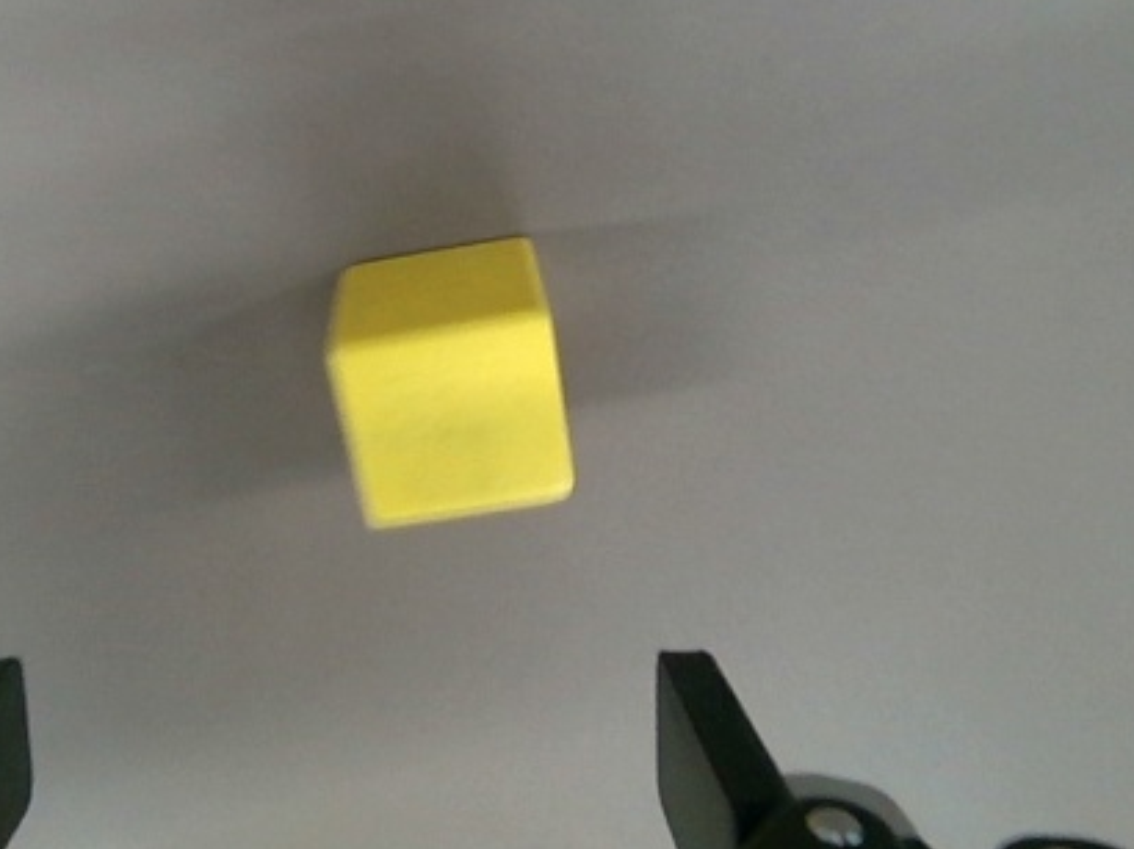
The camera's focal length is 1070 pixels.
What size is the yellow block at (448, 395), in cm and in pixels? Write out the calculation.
True size ≈ 6.8 cm
Edges: (426, 253), (467, 515)
Size in the image = √((467 − 426)² + (515 − 253)²) = 265 px
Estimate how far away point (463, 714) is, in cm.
34.9
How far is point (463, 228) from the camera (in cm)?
28.5
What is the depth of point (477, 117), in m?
0.27
